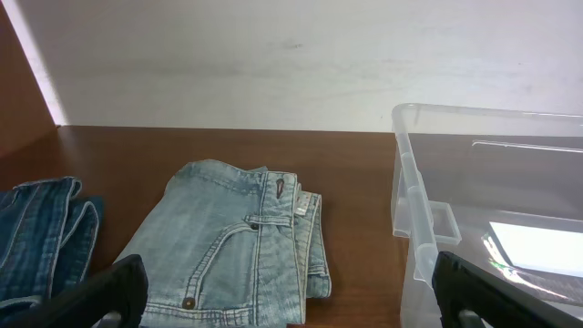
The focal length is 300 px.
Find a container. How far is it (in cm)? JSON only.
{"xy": [486, 201], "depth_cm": 39.6}
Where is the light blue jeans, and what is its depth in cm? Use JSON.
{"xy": [228, 247], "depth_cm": 29.5}
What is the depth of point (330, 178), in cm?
47.2
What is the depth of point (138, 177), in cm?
47.6
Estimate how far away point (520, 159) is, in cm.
36.1
